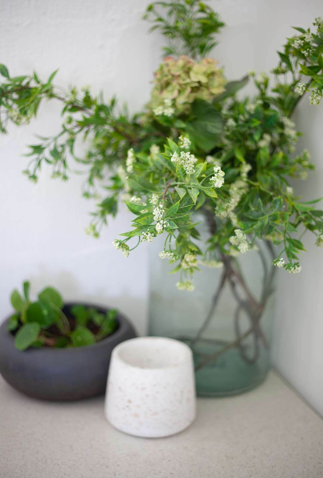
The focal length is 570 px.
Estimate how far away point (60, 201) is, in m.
0.906
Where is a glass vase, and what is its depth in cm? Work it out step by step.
Location: (219, 317)
Edge pixels: (161, 235), (252, 387)
Size in pixels = sqrt((252 - 161)^2 + (387 - 235)^2) = 177 px
Actual size ≈ 26.1 cm
Depth = focal length * actual size / size in pixels = 570 * 26.1 / 177 = 84.1 cm
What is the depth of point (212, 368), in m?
0.832
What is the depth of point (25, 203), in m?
0.888
